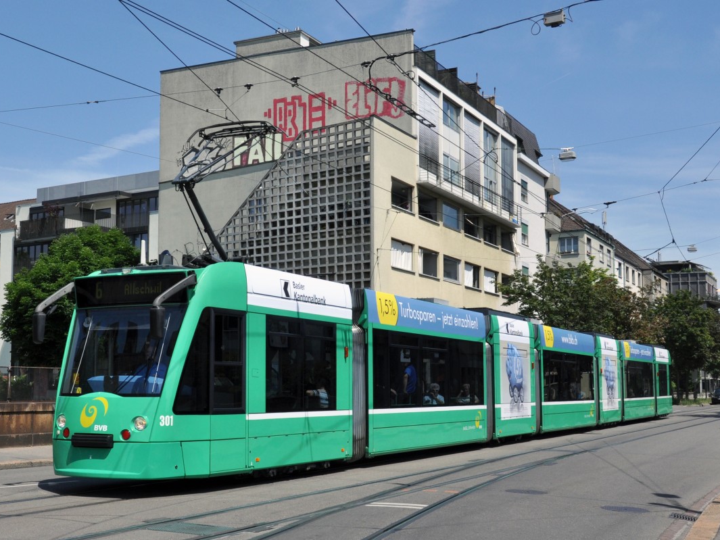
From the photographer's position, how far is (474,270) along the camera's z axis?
45.7m

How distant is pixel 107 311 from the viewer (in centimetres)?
1137

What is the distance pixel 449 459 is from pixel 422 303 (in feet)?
9.77

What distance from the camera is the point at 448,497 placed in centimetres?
1069

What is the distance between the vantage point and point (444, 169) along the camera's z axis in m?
40.6

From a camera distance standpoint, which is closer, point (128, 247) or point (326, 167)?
point (326, 167)

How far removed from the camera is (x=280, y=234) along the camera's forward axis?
36.4m

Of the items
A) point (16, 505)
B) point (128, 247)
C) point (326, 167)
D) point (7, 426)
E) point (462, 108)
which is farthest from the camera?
point (128, 247)

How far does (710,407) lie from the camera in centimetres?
6103

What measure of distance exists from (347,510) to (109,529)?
2.56 meters

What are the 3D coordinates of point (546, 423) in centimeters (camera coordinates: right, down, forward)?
(488, 401, 2318)

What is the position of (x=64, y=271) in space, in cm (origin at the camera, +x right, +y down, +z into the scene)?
(-1725, 8, 5151)

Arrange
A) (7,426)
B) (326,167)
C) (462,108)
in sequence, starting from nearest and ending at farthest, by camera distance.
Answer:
(7,426) < (326,167) < (462,108)

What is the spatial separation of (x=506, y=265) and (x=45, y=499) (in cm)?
4079

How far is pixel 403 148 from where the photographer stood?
1460 inches

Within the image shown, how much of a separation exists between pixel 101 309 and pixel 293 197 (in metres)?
25.0

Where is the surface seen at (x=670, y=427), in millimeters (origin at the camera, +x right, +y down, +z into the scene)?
(10666, 5402, 30439)

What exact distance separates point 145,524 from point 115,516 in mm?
713

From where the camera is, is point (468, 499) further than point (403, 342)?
No

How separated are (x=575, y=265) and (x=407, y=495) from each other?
189 ft

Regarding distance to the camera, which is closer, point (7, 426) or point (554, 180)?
point (7, 426)

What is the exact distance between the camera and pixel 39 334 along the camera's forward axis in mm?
11004

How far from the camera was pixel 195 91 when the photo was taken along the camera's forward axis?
142 feet
